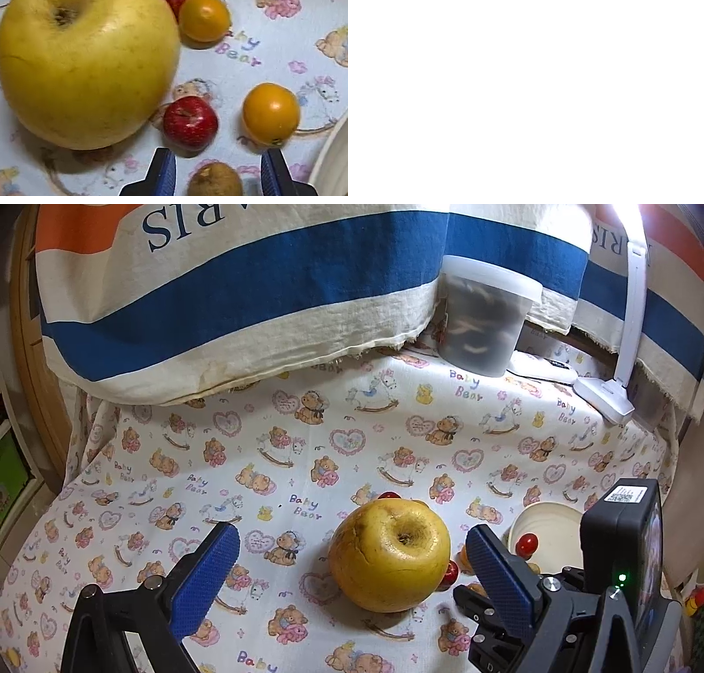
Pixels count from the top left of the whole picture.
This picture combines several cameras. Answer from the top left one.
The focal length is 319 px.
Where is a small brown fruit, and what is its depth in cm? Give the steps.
Position in the image: (215, 193)
Edge pixels: (187, 192), (242, 192)
Size in the image = 242 - 187 = 55 px
Actual size: about 2.2 cm
Distance = focal length * actual size / size in the image = 319 * 2.2 / 55 = 12.8 cm
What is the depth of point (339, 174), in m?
0.129
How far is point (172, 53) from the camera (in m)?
0.133
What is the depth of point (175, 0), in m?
0.193
